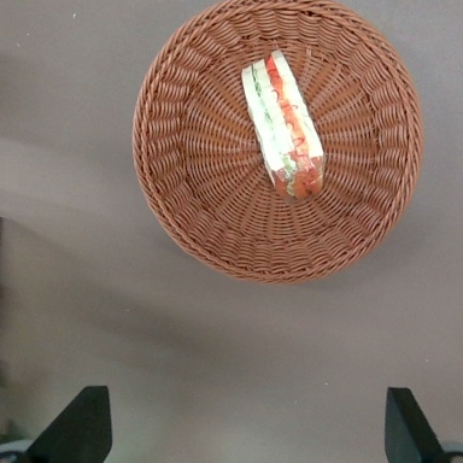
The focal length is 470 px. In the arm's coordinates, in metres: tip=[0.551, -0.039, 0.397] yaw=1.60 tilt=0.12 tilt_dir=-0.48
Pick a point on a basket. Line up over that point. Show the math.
Basket: at (206, 188)
Where the gripper would land: (293, 200)
Error right in the image ≈ -0.098 m
Error up in the image ≈ 0.013 m
Image right, in the arm's axes = (cos(yaw), sin(yaw)) = (cos(1.60), sin(1.60)) = (-0.029, 1.000)
Image up, in the arm's axes = (-sin(yaw), cos(yaw)) = (-1.000, -0.029)
Move = error right × image right + error up × image up = -0.098 × (-0.029, 1.000) + 0.013 × (-1.000, -0.029) = (-0.010, -0.098) m
New position = tip + move = (0.551, -0.039) + (-0.010, -0.098) = (0.541, -0.137) m
Length of the move = √((-0.010)² + (-0.098)²) = 0.099 m
Already lined up (within 0.02 m)? 0.099 ≥ 0.02, so no
